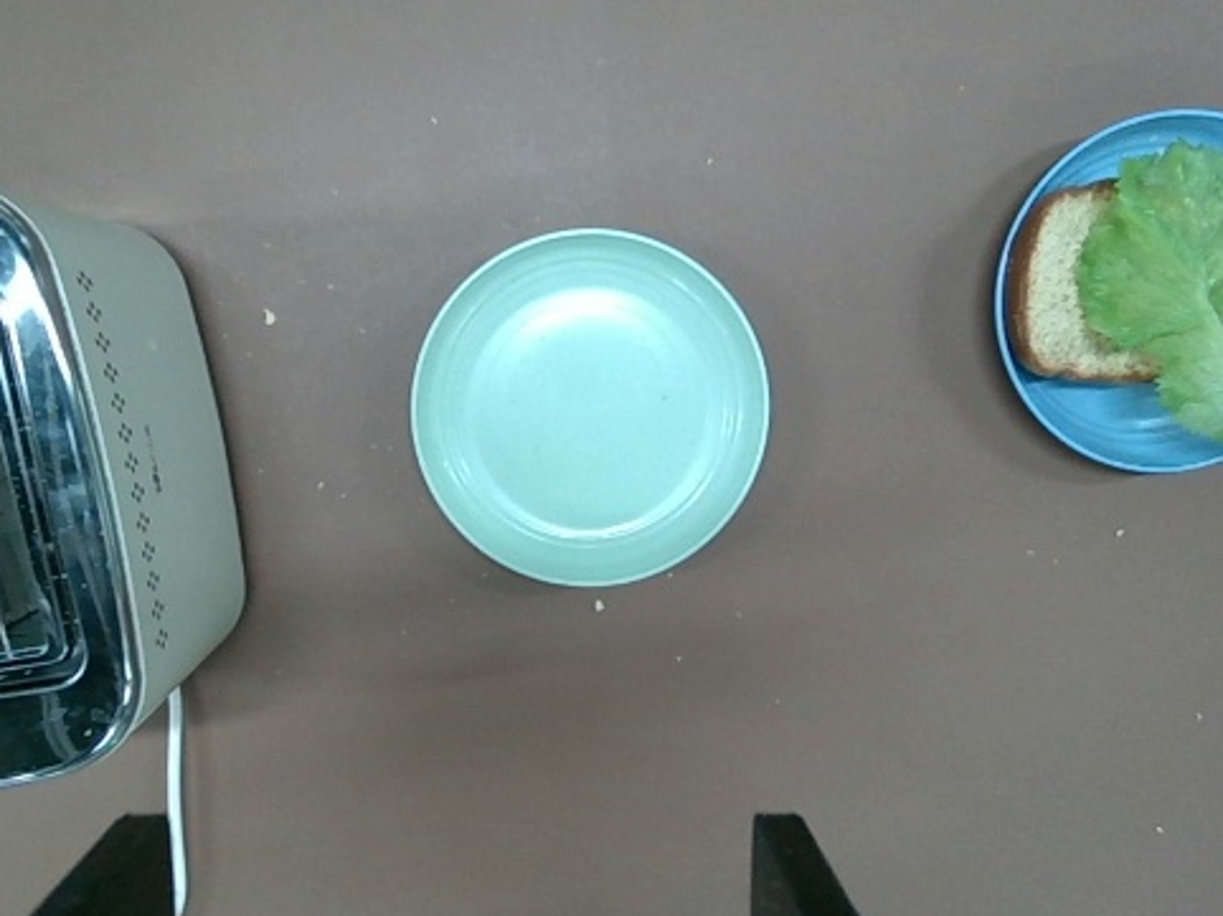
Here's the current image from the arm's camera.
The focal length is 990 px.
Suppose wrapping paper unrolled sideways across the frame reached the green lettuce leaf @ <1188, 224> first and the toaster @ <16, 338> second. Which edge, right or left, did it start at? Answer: right
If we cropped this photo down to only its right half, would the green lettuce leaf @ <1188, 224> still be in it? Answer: yes
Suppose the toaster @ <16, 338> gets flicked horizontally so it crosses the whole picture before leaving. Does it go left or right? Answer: right
